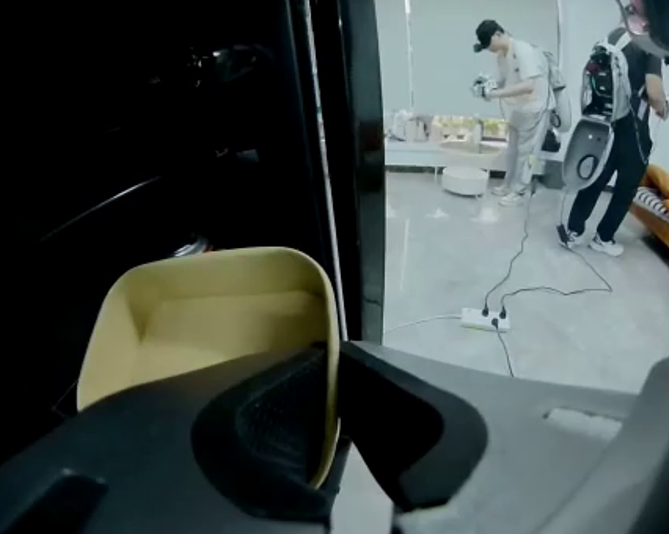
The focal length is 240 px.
larger camera distance pixel 460,288 or pixel 423,57	Pixel 423,57.
shallower of pixel 497,305 and pixel 443,88	Pixel 497,305.
depth of pixel 388,25	190 centimetres.
camera range to pixel 501,338	86 centimetres.
